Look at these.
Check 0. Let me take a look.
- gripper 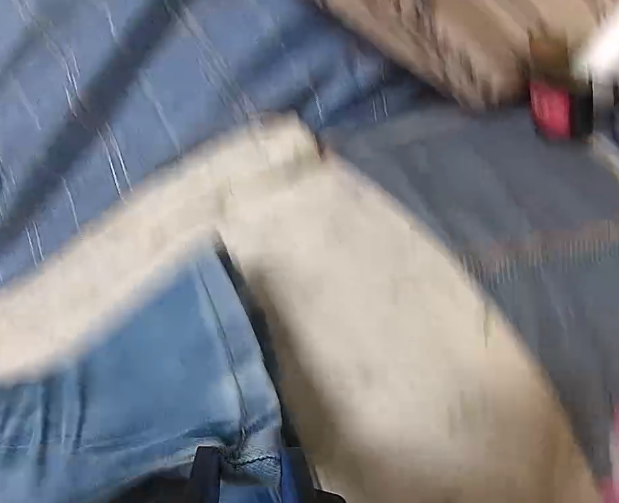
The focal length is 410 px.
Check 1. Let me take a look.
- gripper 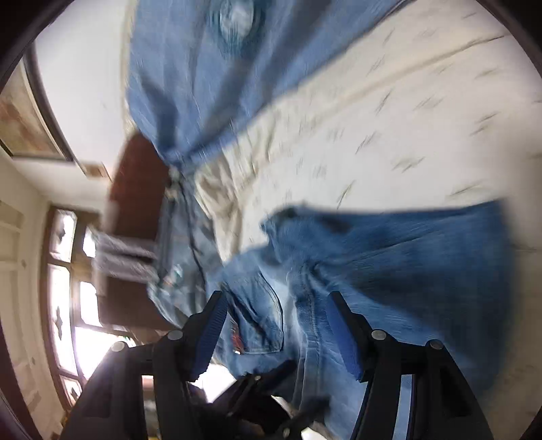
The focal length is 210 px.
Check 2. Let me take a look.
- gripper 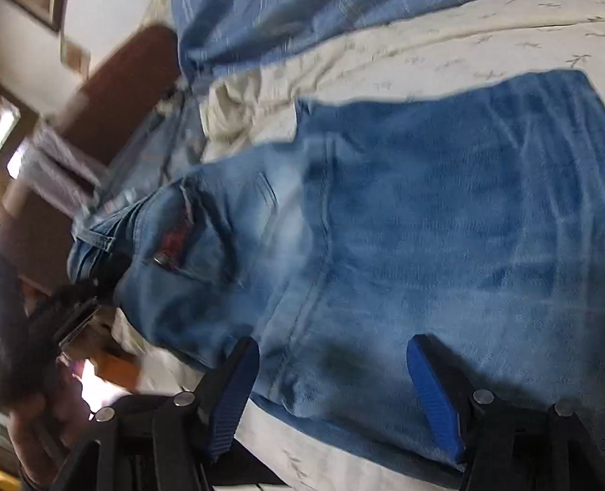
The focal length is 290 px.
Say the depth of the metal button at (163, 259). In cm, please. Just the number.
24.0

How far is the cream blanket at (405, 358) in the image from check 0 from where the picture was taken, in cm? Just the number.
19.9

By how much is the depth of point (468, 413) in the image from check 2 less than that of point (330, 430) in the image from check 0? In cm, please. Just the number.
12.1

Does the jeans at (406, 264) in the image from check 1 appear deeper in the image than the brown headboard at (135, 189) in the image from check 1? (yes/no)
No

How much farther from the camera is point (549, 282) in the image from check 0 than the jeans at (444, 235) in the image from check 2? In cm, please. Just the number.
8.0

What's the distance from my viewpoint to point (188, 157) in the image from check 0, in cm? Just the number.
43.6

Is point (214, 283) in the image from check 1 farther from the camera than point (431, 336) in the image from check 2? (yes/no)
Yes

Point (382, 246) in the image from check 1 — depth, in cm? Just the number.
13.5

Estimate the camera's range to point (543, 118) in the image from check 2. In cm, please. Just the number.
10.0

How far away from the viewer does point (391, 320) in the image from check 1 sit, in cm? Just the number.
11.5

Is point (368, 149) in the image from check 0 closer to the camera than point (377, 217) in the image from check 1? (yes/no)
No

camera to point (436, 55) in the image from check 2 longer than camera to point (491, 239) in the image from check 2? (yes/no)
Yes

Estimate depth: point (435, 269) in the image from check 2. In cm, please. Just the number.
12.3

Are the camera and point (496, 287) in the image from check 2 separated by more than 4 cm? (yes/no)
Yes

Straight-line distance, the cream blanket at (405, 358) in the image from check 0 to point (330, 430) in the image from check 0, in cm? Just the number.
5.2

